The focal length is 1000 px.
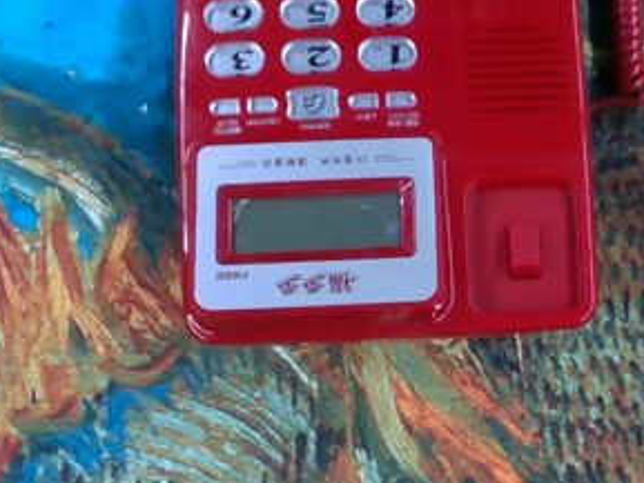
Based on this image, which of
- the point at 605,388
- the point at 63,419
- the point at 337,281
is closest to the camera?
the point at 337,281

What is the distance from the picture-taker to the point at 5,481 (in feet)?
1.516

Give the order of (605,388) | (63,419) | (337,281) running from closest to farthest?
(337,281)
(605,388)
(63,419)

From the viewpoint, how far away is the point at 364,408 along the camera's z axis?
44.4 centimetres

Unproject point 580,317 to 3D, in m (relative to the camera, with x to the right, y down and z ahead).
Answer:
(0.101, 0.029, 0.386)

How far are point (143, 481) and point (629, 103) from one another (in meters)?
0.271

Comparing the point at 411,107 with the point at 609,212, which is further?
the point at 609,212

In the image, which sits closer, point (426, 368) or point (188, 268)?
point (188, 268)

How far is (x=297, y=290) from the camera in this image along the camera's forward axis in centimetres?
38.5

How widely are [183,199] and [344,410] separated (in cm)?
11.8

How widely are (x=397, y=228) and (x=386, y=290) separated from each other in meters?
0.025

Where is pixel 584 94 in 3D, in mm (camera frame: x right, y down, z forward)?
(105, -60, 400)

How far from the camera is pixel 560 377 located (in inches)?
17.11

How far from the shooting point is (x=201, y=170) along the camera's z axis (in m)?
0.403

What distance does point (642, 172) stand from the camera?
1.420 feet

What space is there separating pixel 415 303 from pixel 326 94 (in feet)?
0.299

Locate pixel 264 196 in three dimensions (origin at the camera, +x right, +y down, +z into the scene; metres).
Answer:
(-0.022, -0.017, 0.397)

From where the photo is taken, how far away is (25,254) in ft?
1.521

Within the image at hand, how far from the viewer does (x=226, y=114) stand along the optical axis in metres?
0.408

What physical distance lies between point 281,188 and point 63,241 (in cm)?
11.9

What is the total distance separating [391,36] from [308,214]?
8.0 centimetres

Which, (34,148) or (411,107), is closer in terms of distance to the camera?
(411,107)

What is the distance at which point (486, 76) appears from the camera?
402mm
